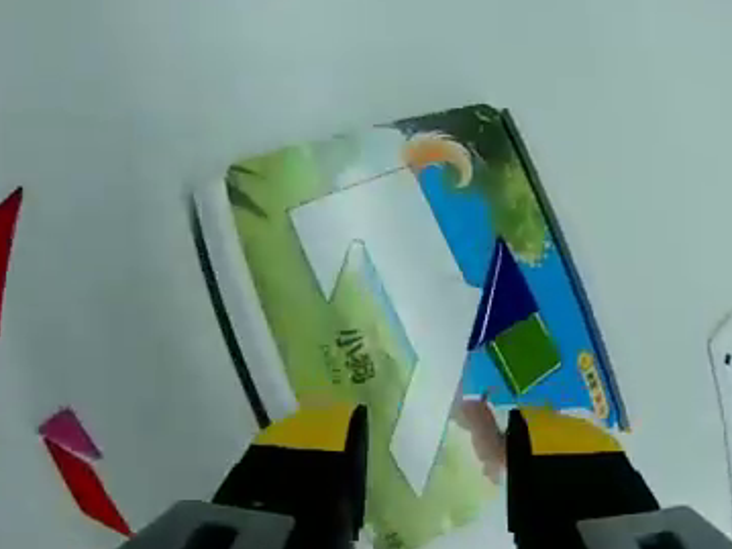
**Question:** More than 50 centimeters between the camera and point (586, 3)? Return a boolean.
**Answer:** False

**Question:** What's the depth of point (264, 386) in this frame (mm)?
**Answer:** In this image, the depth of point (264, 386) is roughly 176 millimeters.

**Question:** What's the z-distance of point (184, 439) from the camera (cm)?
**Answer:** Measured from the camera, point (184, 439) is 18.7 centimeters away.

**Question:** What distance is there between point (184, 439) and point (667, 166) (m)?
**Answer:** In the real scene, point (184, 439) and point (667, 166) are separated by 0.377 meters, point to point.

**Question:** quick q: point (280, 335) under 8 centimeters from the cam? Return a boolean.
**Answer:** False

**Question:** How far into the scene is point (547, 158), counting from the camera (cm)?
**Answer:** Measured from the camera, point (547, 158) is 24.6 centimeters away.

